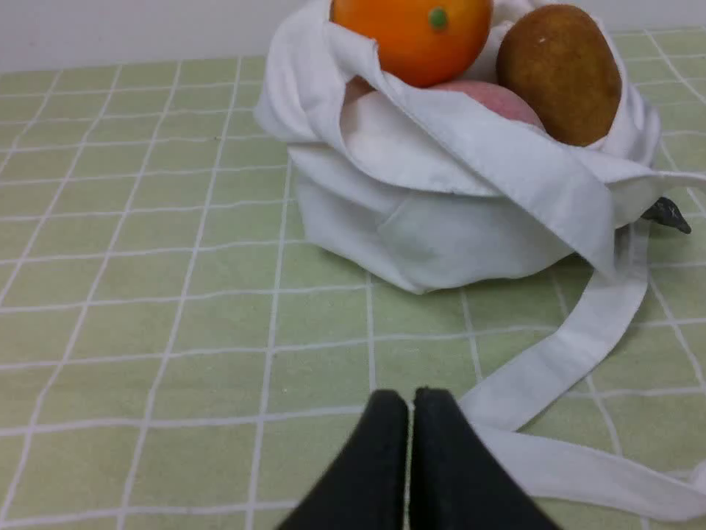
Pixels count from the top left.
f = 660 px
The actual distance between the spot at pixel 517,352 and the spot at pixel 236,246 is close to seventeen centimetres.
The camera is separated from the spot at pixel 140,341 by thirty-three centimetres.
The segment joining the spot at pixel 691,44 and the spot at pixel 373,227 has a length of thirty-seven centimetres.
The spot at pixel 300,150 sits twenty-eight centimetres from the camera.
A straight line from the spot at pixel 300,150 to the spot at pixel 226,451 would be thirteen centimetres long.
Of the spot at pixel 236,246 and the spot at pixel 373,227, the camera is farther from the spot at pixel 236,246.
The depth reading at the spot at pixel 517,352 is thirty centimetres.
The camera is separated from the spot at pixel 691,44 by fifty-one centimetres.
